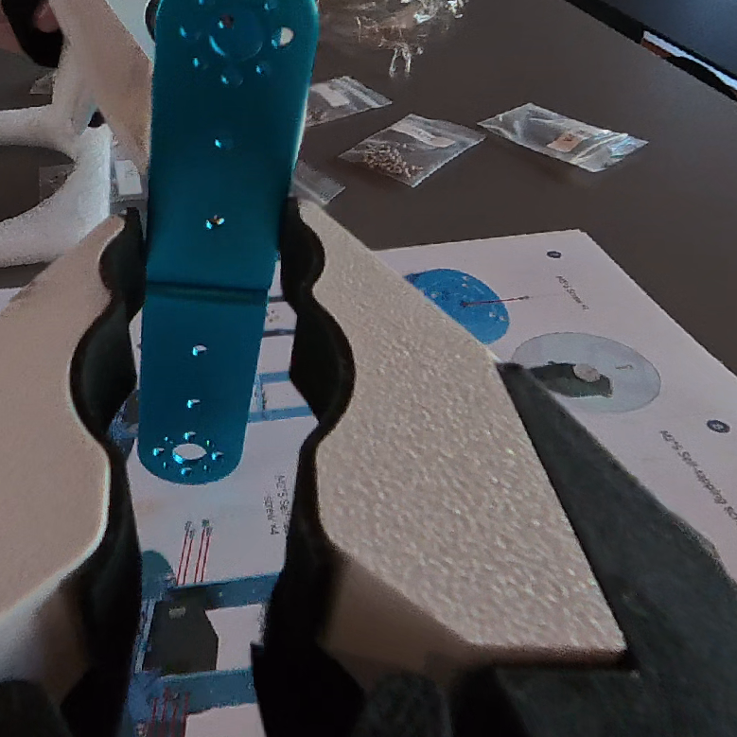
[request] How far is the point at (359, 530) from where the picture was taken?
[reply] 3.0 in
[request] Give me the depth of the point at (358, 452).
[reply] 3.4 in
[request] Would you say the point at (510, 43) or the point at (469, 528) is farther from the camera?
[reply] the point at (510, 43)
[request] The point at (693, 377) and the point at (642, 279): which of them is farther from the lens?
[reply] the point at (642, 279)
